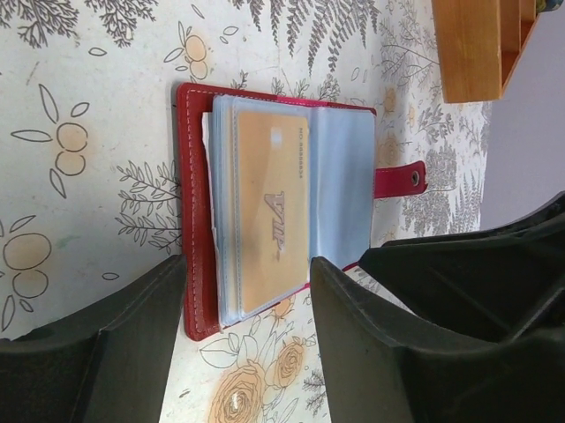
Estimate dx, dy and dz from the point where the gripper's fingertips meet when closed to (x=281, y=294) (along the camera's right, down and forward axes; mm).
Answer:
(13, 20, 37)

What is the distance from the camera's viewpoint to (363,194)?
0.821 feet

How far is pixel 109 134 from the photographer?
0.122m

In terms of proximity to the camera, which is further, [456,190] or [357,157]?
[456,190]

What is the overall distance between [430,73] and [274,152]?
24.2 centimetres

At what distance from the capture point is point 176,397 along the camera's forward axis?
15.5 cm

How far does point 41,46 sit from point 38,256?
61 mm

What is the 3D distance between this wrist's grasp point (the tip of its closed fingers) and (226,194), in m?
0.029

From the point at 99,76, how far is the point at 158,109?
0.024 metres

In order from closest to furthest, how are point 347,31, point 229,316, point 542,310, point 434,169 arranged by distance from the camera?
1. point 229,316
2. point 542,310
3. point 347,31
4. point 434,169

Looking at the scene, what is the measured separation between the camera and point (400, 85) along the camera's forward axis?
302mm

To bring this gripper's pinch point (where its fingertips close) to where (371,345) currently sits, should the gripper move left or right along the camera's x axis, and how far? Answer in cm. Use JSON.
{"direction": "right", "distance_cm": 3.2}

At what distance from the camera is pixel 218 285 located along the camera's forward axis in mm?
157

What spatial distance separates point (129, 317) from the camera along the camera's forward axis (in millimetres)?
82

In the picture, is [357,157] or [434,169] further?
[434,169]

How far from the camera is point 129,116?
12.7cm

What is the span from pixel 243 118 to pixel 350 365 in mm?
103

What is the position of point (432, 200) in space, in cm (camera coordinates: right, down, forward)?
(14.7, -1.1, 38.8)

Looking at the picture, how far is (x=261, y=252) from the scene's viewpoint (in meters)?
0.170

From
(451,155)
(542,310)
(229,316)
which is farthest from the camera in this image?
(451,155)

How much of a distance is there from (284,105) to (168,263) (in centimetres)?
9.3

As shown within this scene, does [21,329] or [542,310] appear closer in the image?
[21,329]

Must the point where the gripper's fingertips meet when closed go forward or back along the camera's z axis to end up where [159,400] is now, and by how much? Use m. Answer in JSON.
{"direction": "back", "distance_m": 0.040}

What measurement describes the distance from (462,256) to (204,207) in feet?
0.456

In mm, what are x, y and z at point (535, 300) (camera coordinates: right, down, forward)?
(122, 43, 192)

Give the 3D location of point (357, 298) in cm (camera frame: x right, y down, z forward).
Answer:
(1.9, 2.3, 10.0)

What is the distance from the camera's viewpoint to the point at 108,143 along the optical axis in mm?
122
